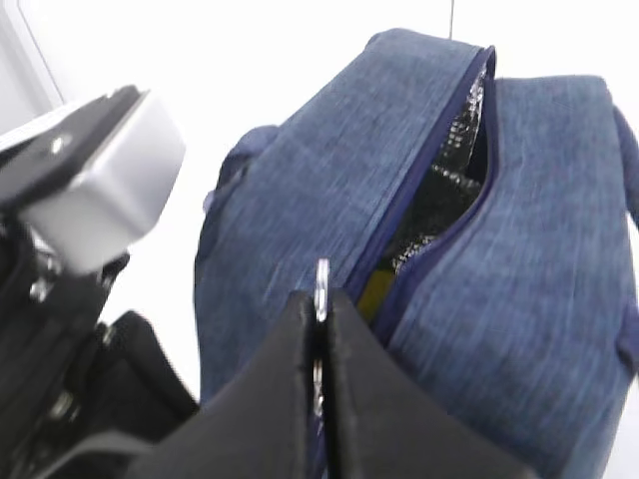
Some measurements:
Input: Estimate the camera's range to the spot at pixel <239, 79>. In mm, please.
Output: Approximately 665 mm.
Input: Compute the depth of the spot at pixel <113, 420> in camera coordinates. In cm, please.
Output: Approximately 14.7 cm.
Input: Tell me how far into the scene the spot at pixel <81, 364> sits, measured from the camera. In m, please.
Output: Approximately 0.149 m.
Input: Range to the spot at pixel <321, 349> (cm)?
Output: Approximately 10.7 cm.
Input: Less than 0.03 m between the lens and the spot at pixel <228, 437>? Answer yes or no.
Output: No.
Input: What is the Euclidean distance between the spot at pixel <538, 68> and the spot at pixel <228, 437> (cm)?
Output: Approximately 45.0 cm.
